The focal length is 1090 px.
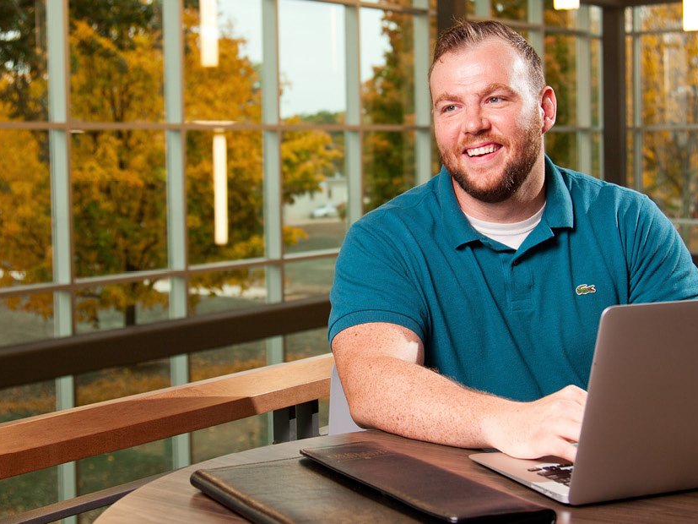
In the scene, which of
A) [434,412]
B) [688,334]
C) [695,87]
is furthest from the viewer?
[695,87]

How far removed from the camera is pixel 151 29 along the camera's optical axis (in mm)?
8328

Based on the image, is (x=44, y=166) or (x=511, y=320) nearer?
(x=511, y=320)

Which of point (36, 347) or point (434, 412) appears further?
point (36, 347)

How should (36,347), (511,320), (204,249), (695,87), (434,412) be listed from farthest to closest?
(695,87), (204,249), (36,347), (511,320), (434,412)

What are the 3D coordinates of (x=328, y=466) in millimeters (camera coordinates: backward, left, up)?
(-1203, 22, -225)

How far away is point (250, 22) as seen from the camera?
9076mm

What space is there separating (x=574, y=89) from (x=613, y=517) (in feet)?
43.3

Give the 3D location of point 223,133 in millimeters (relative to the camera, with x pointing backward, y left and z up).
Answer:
(-8865, 1013, 1032)

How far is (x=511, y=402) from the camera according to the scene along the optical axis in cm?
135

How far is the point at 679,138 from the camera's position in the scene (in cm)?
1383

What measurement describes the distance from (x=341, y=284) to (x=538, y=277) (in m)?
0.32

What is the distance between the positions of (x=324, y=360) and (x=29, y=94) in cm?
603

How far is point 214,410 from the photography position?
1675 millimetres

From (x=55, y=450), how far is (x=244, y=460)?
25cm

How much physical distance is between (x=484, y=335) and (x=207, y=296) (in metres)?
7.21

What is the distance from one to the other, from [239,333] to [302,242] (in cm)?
129

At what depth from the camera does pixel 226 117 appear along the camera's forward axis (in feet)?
29.1

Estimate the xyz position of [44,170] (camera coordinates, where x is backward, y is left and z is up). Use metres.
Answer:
(-7.66, 2.11, 0.64)

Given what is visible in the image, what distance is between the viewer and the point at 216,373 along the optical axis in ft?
29.0

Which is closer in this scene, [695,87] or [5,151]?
[5,151]

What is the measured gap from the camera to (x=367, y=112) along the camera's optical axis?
10.3 meters

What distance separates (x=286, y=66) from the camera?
31.2 feet
